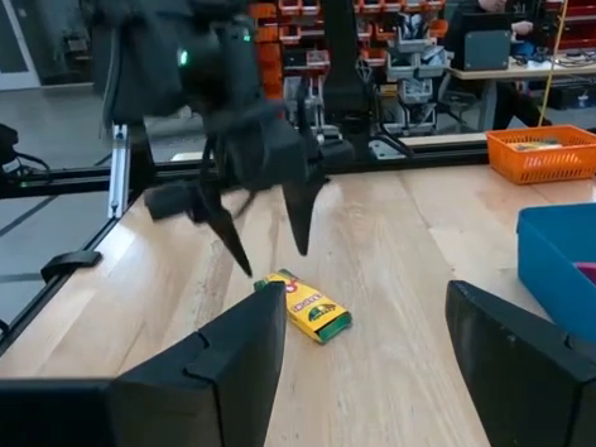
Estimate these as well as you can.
[INFO] the spot at pixel (x=15, y=289) depth estimate: 201.0 centimetres
[INFO] the spot at pixel (x=435, y=274) depth from viewpoint: 41.1 centimetres
[INFO] greater camera distance (the spot at pixel (x=5, y=22), the spot at pixel (x=11, y=360)): the spot at pixel (x=5, y=22)
[INFO] spatial distance the spot at pixel (x=435, y=274) to the spot at pixel (x=501, y=315): 34.9 centimetres
[INFO] the spot at pixel (x=80, y=354) z-depth: 35.7 centimetres
